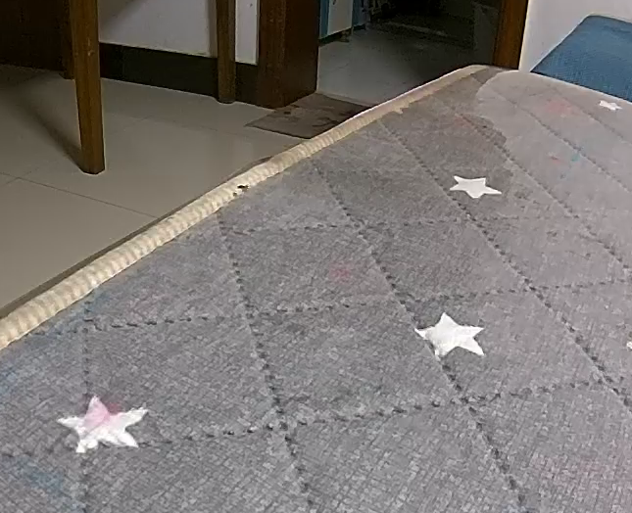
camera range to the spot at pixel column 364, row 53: 3.17m
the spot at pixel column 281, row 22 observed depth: 2.42m
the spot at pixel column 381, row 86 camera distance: 2.79m
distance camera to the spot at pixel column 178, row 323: 0.24m
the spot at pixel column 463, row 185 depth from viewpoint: 0.36m
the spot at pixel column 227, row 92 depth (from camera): 2.61m
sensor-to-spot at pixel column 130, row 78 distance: 2.83m
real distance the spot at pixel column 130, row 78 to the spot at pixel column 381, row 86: 0.98m
